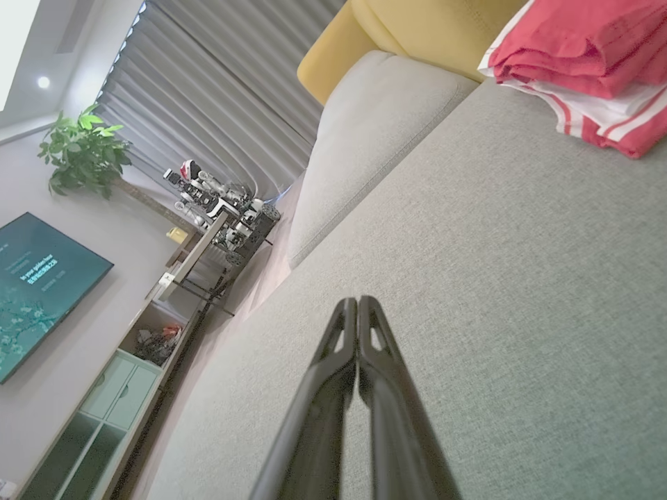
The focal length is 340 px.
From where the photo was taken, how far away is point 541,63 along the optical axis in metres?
0.23

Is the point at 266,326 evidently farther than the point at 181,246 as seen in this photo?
No

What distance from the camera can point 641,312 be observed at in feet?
0.47

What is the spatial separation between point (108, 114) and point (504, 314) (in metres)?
4.77

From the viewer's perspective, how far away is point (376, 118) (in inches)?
32.95

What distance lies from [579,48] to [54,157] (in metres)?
4.04

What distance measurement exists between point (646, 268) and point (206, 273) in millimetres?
3814

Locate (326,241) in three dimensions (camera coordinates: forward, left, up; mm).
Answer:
(525, 10, 12)

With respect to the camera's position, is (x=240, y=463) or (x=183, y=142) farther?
(x=183, y=142)

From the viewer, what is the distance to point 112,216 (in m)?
3.42

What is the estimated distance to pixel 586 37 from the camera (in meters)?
0.19

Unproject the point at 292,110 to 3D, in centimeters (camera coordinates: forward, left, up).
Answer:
(382.9, 43.9, 149.5)

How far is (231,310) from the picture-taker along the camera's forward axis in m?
2.55

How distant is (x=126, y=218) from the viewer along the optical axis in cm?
351.7

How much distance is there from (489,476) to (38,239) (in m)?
3.46

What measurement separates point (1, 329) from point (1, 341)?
0.274 ft

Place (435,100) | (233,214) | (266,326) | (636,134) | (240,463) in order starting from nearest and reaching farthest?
(636,134) → (240,463) → (266,326) → (435,100) → (233,214)

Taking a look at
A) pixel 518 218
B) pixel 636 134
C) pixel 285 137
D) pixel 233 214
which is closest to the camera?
pixel 636 134

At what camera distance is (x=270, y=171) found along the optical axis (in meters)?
4.18

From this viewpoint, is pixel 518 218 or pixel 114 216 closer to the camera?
pixel 518 218

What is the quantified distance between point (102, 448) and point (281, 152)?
319.5 cm

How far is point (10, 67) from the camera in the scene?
2.70 metres

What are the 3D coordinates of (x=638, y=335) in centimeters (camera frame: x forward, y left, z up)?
(13.9, -13.5, -3.7)
